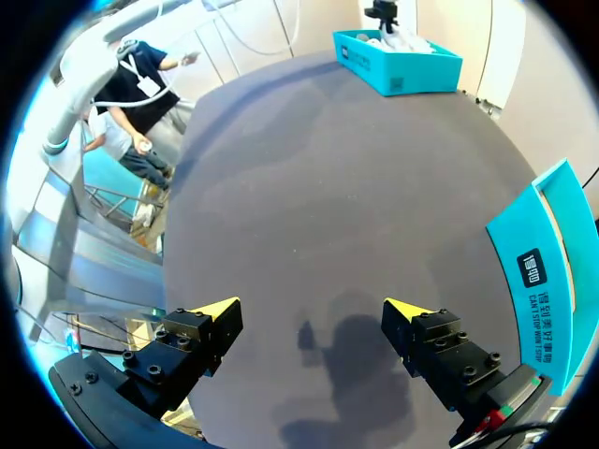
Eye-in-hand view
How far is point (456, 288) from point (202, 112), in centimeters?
My estimate is 94.2 centimeters.

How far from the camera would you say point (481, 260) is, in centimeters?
The depth is 23.5 centimeters.

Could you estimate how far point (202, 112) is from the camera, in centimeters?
59.9 centimeters or so.

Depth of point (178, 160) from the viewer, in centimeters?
Somewhere near 49.4 centimeters.

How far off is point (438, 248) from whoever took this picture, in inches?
It's 10.3 inches away.

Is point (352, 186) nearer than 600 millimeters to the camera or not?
yes

